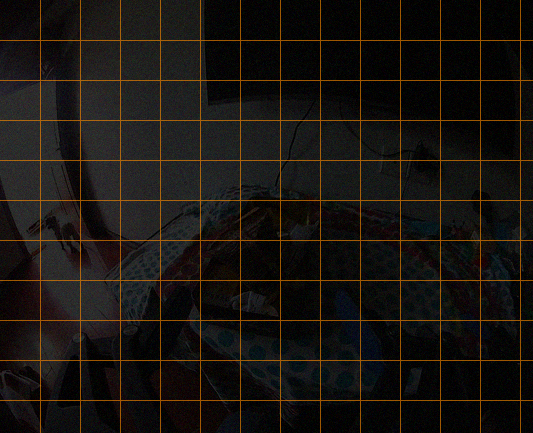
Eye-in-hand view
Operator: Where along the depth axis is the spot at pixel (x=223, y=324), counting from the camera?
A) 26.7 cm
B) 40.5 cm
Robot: A
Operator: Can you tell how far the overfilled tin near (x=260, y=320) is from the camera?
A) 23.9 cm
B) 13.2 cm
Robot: A
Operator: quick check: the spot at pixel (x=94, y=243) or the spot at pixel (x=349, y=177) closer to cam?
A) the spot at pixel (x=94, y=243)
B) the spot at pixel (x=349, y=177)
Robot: B
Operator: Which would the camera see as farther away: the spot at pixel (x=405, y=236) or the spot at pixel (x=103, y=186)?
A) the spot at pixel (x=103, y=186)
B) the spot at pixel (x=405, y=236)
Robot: A
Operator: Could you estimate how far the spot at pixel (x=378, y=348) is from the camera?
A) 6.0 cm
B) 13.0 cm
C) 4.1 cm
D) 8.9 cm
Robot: A
